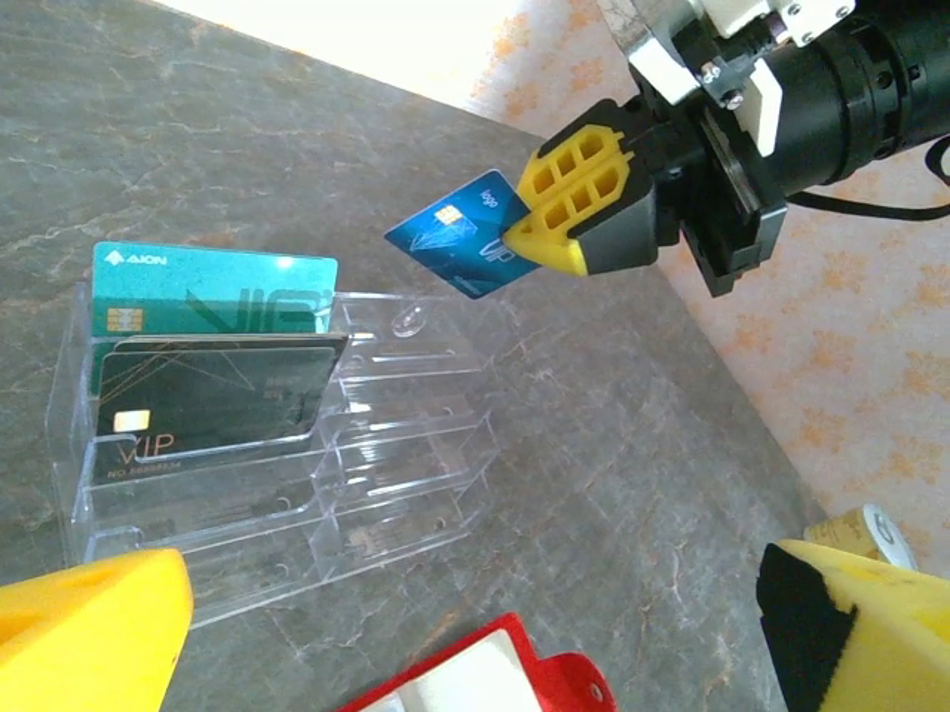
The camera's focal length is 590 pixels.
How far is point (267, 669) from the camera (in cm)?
24.8
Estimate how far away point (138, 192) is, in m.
0.352
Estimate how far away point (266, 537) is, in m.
0.279
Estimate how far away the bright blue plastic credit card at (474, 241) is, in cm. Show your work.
Actual size: about 5.2 cm
Edges: (428, 269), (528, 210)
Apparent size = sqrt((528 - 428)^2 + (269 - 210)^2) = 116 px
Depth = focal length * actual size / apparent size = 590 * 5.2 / 116 = 26.4 cm
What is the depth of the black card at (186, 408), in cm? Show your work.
Actual size: about 8.3 cm
Edges: (98, 410), (318, 406)
Apparent size = sqrt((318 - 98)^2 + (410 - 406)^2) = 220 px
Depth = focal length * actual size / apparent size = 590 * 8.3 / 220 = 22.3 cm
